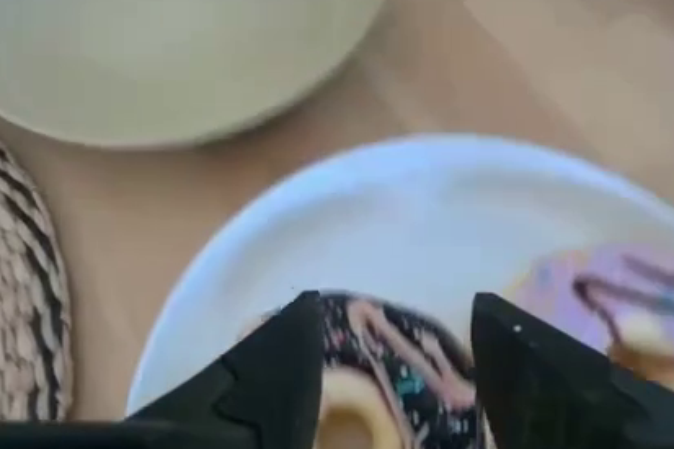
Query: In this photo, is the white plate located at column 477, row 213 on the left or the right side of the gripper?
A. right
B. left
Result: A
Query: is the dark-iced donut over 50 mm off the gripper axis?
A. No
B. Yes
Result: A
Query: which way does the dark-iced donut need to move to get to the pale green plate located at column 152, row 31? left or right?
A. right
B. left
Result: B
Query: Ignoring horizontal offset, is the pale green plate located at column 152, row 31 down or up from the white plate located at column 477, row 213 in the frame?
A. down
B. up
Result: B
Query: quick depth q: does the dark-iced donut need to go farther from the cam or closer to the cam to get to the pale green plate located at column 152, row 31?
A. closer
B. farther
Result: B
